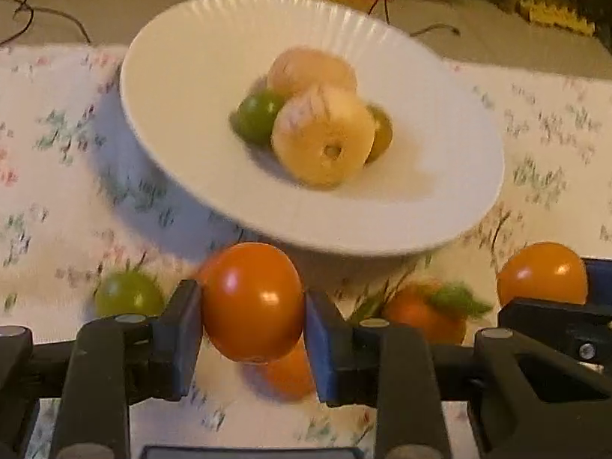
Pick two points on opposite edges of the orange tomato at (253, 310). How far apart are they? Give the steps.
True span ≈ 3.3 cm
Edge pixels: (248, 243), (257, 362)
Apparent span = sqrt((257 - 248)^2 + (362 - 243)^2) = 119 px
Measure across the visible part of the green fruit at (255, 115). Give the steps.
True span ≈ 3.0 cm
Edge pixels: (246, 141), (265, 90)
Apparent span = sqrt((265 - 246)^2 + (141 - 90)^2) = 54 px
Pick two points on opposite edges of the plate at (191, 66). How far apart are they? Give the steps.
True span ≈ 20.5 cm
Edge pixels: (132, 43), (492, 205)
Apparent span = sqrt((492 - 132)^2 + (205 - 43)^2) = 395 px
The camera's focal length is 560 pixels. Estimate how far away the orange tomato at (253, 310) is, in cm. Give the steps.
Distance = focal length * true span / apparent span = 560 * 3.3 / 119 = 15.5 cm
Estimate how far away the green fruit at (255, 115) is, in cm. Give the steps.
Distance = focal length * true span / apparent span = 560 * 3.0 / 54 = 31.1 cm
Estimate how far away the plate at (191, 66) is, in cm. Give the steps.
Distance = focal length * true span / apparent span = 560 * 20.5 / 395 = 29.1 cm
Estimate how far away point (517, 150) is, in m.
0.356
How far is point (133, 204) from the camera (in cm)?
26.9
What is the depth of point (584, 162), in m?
0.365
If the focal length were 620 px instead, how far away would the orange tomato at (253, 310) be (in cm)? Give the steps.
Distance = focal length * true span / apparent span = 620 * 3.3 / 119 = 17.2 cm
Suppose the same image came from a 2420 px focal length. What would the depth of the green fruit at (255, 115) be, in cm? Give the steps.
Distance = focal length * true span / apparent span = 2420 * 3.0 / 54 = 134.4 cm
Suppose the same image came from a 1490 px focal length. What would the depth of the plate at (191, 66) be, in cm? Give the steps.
Distance = focal length * true span / apparent span = 1490 * 20.5 / 395 = 77.3 cm
